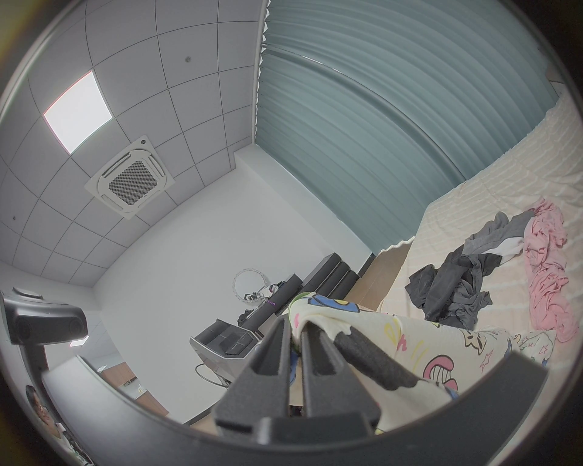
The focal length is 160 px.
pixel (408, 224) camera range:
1.55 metres.
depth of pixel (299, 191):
2.44 metres.
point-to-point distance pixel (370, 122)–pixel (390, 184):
0.65 metres.
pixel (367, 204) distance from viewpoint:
1.84 metres.
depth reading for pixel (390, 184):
1.43 metres.
